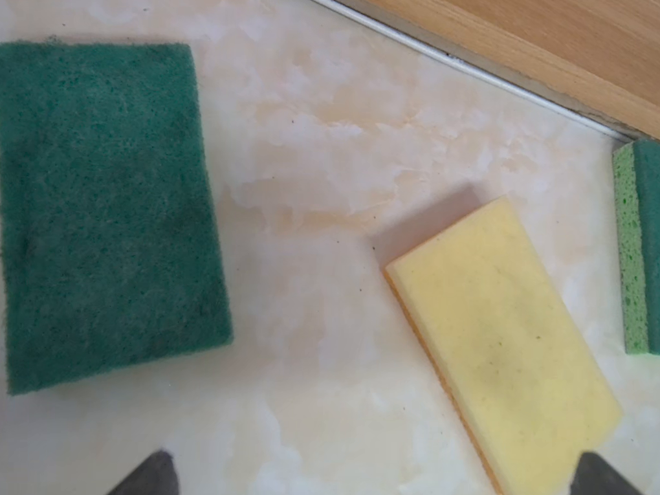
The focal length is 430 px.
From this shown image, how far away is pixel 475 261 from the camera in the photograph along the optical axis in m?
0.19

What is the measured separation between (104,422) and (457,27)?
0.770 ft

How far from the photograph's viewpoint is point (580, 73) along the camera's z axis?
0.791 ft

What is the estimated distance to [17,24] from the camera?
189 millimetres

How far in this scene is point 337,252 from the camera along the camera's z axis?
0.20m

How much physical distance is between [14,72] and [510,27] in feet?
0.77

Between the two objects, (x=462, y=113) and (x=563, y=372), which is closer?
(x=563, y=372)

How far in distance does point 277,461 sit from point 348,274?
77 mm

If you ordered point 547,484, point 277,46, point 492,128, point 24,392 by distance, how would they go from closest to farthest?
1. point 24,392
2. point 547,484
3. point 277,46
4. point 492,128

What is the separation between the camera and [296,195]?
0.662ft

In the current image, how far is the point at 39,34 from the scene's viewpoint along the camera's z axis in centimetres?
19.0

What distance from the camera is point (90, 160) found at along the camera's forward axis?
0.17 metres

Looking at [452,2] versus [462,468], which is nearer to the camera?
[462,468]

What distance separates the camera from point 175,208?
169 mm

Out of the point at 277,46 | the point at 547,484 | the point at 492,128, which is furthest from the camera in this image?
the point at 492,128

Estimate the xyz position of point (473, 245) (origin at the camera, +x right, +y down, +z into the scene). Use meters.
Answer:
(0.067, -0.001, 0.195)

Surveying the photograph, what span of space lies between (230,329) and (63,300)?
2.14 inches

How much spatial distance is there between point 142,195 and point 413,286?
0.11 metres

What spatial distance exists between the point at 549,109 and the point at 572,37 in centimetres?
4.4

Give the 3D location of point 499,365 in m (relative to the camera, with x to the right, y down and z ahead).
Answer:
(0.075, 0.049, 0.187)

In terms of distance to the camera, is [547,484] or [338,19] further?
[338,19]

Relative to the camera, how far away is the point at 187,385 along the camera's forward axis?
17.8 centimetres

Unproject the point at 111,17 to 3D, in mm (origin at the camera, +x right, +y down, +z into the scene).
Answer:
(-95, -96, 198)
